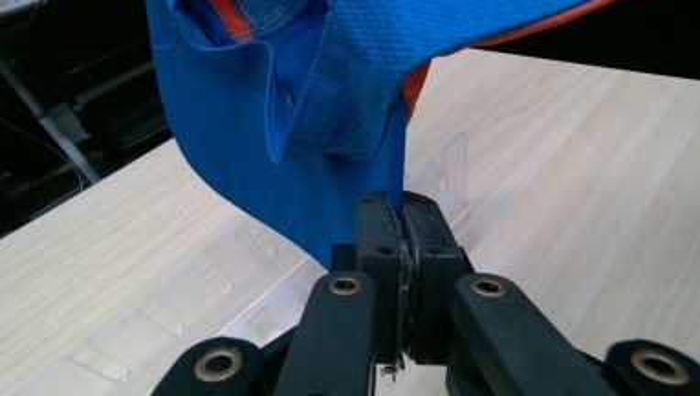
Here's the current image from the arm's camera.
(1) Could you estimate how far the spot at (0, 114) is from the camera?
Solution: 134.3 cm.
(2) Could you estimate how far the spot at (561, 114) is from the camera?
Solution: 38.1 cm.
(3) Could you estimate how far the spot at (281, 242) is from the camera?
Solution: 28.5 cm.
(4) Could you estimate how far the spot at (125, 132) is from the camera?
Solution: 104.5 cm.
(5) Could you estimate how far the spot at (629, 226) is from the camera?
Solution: 27.1 cm.
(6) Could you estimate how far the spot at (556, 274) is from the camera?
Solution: 25.6 cm.
